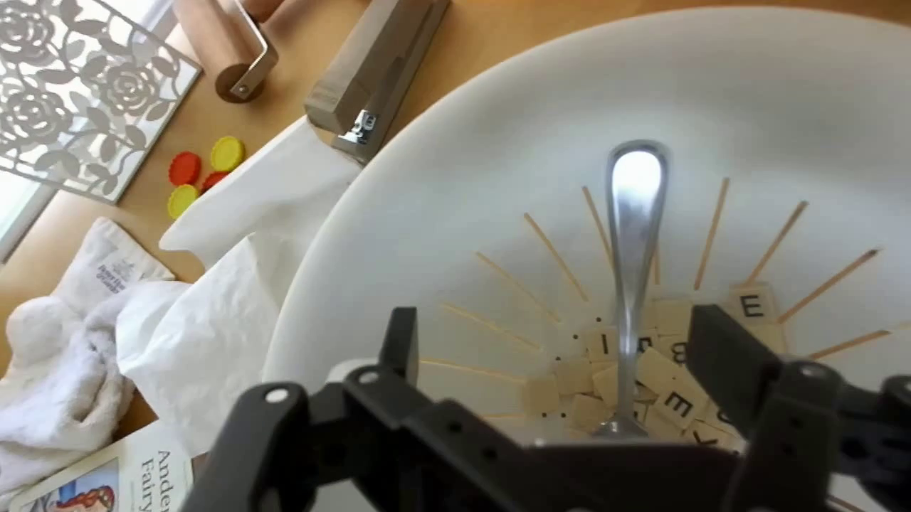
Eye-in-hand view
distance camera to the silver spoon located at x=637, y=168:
0.20 m
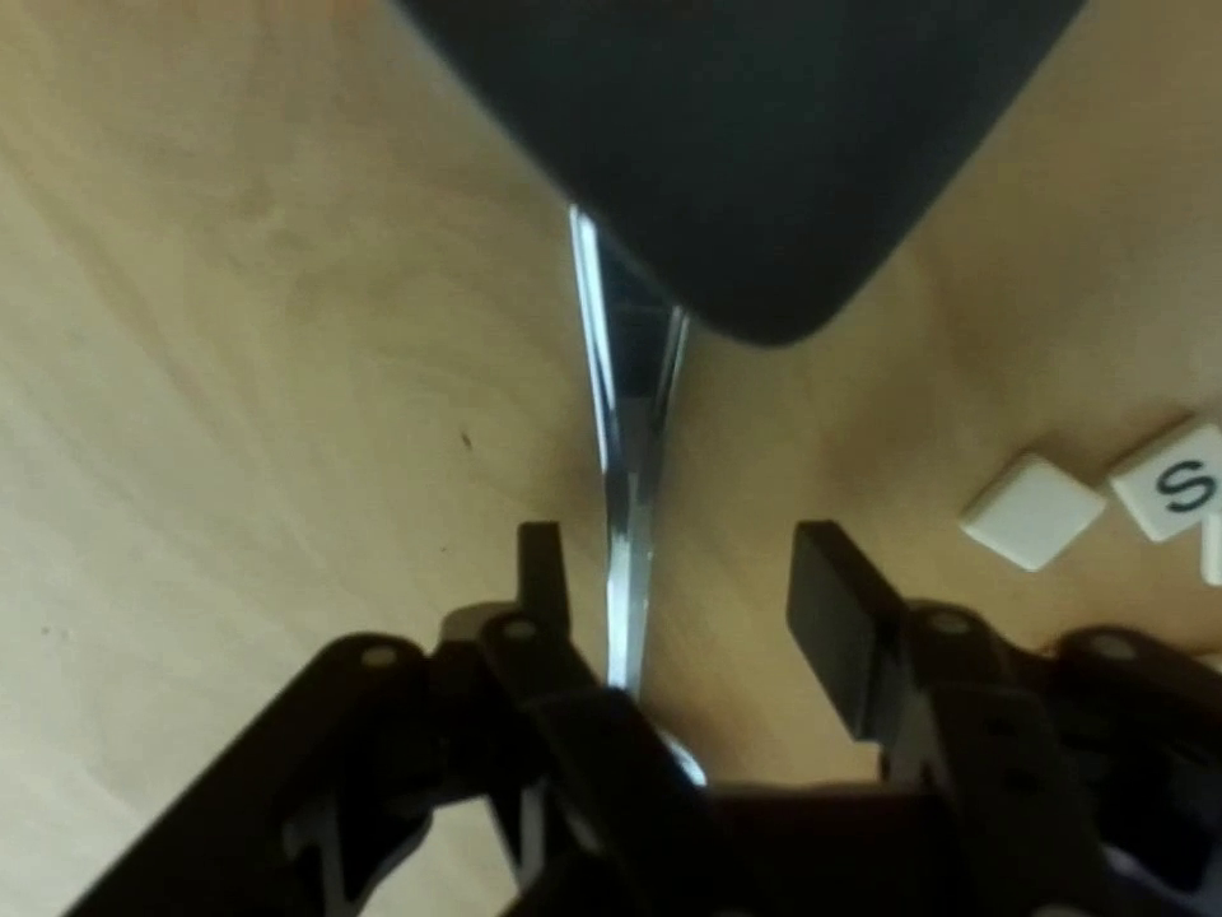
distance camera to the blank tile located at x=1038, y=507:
0.17 m
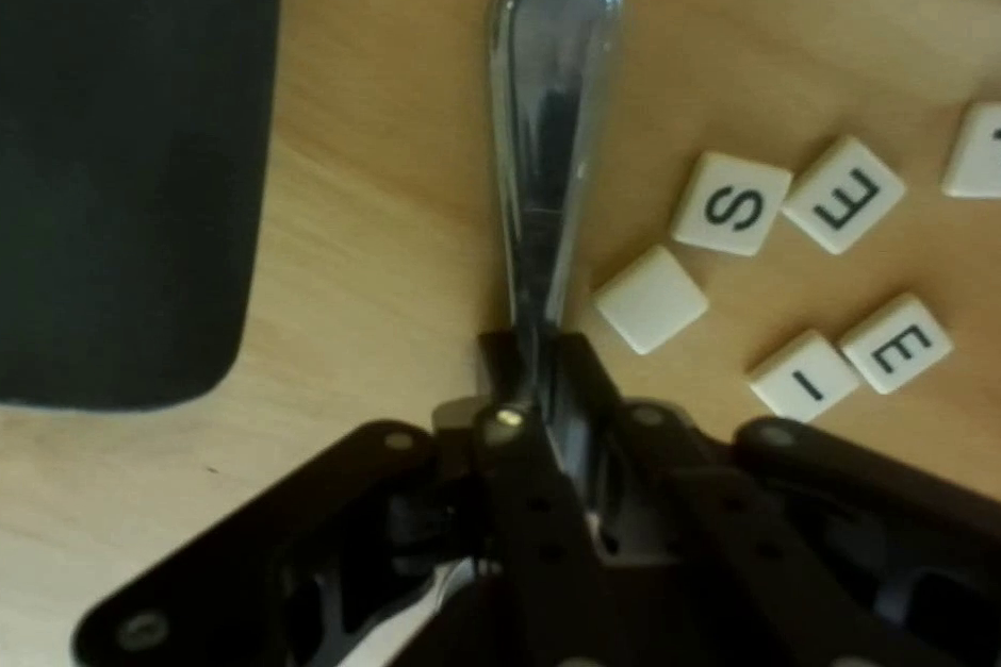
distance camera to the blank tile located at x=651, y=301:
0.16 m
